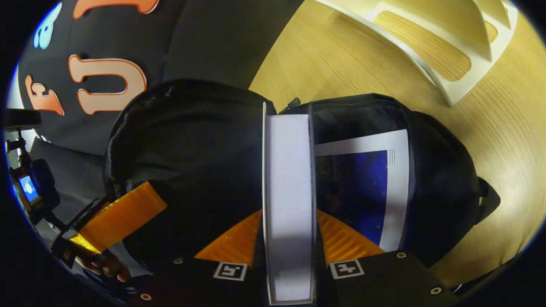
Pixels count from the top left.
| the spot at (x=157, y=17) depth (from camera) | 11 inches |
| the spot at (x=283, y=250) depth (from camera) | 4 inches |
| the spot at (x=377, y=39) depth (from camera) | 8 inches |
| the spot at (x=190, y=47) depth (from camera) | 17 inches |
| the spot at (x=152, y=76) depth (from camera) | 19 inches |
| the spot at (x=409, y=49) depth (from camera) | 3 inches |
